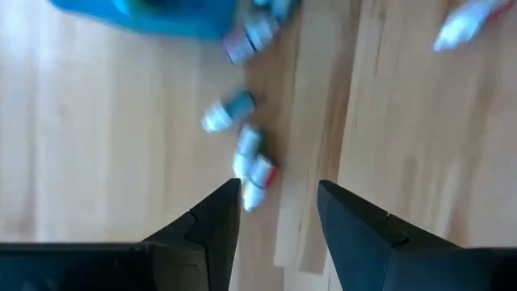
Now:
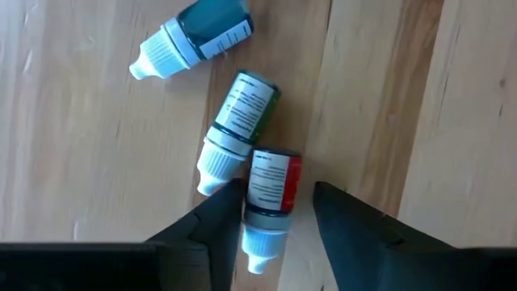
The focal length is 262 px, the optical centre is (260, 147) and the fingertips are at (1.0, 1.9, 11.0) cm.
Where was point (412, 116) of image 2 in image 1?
[339, 139]
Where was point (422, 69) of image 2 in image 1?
[343, 116]
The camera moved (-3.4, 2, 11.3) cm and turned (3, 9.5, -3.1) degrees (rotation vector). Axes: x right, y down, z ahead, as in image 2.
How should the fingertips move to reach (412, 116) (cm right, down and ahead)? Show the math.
In image 1: (339, 139)
Lens distortion: small
With the camera's turn undone = (339, 139) rotated by (-3, -9.5, 3.1) degrees = (293, 156)
Shift in x = 293 − 412 = -119 px
Pixels from centre = 293 − 260 = 33 px
Depth = (focal length × move right − pixels from centre × move ahead) ÷ shift = (262 × (-3.4) − 33 × 11.3) ÷ (-119) = (-890.8 − 372.9) ÷ (-119) = -1263.7 ÷ (-119) = 10.6 cm
Right of the camera = (x − centre x) × depth ÷ focal length = (412 − 260) × 10.6 ÷ 262 = 6.1 cm
Down from the camera = (y − centre y) × depth ÷ focal length = (116 − 147) × 10.6 ÷ 262 = -1.3 cm
From the fingertips = (right, down, depth) − fingertips = (6.1, -1.3, 10.6) − (1.0, 1.9, 11.0) = (5.1, -3.2, -0.4) cm
Would closing now pinch that exact spot? no
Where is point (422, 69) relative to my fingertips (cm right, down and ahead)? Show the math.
In image 1: (343, 116)
Lens distortion: small
With the camera's turn undone = (343, 116) rotated by (-3, -9.5, 3.1) degrees = (298, 134)
Shift in x = 298 − 422 = -124 px
Pixels from centre = 298 − 260 = 38 px
Depth = (focal length × move right − pixels from centre × move ahead) ÷ shift = (262 × (-3.4) − 38 × 11.3) ÷ (-124) = (-890.8 − 429.4) ÷ (-124) = -1320.2 ÷ (-124) = 10.6 cm
Right of the camera ≈ 6.7 cm
Down from the camera ≈ -3.2 cm
From the fingertips = (right, down, depth) − fingertips = (6.7, -3.2, 10.6) − (1.0, 1.9, 11.0) = (5.7, -5.1, -0.4) cm
Would closing now pinch that exact spot? no
